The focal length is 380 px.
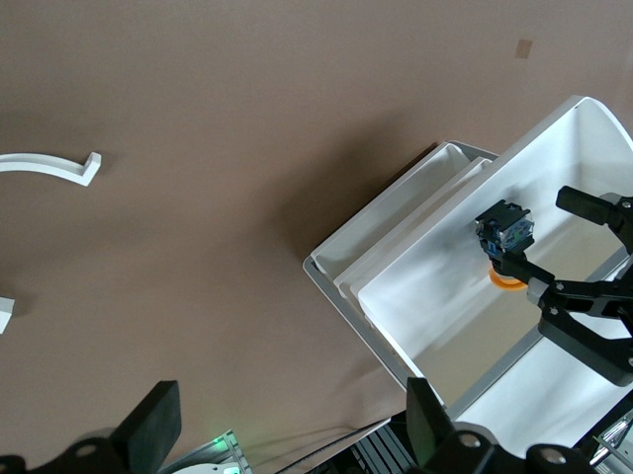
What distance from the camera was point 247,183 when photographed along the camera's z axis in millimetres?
435

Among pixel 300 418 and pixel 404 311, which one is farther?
pixel 300 418

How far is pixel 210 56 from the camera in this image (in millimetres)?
359

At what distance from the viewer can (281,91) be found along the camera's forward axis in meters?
0.405

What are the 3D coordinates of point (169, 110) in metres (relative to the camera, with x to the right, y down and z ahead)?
(-0.143, -0.125, 0.363)

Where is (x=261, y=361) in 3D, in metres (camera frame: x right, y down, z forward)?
(-0.087, 0.181, 0.575)

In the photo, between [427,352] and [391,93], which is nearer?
[427,352]

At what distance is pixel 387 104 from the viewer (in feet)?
1.552

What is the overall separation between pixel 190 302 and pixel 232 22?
1.028 ft

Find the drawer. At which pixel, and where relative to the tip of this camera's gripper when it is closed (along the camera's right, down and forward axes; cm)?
[434,296], offset (11.7, -1.1, 19.1)

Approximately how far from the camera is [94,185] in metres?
0.362

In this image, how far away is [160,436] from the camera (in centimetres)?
13.1

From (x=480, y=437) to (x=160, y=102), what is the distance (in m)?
0.368

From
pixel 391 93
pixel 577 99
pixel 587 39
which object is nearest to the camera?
pixel 577 99

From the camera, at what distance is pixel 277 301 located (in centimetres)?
53.6

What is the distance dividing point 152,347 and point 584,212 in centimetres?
48.0

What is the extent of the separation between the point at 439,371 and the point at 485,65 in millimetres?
410

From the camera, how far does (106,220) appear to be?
382 mm
